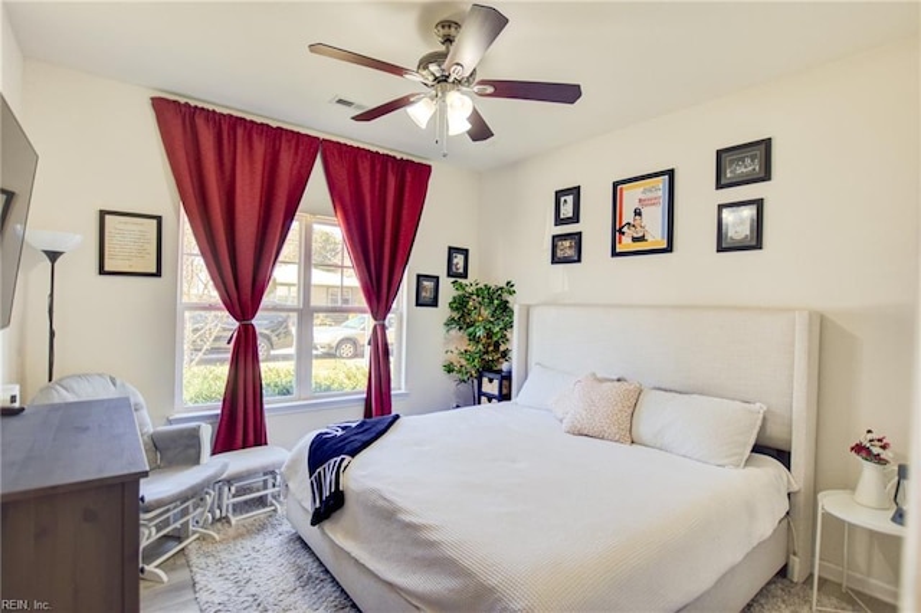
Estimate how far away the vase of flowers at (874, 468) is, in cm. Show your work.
Endpoints: (869, 429), (875, 509)
True size ≈ 37.1 cm
Size in pixels = √((875 - 869)² + (509 - 429)²) = 80 px
Focal length ≈ 450 px
Depth = focal length · true size / size in pixels = 450 · 37.1 / 80 = 208.7 cm
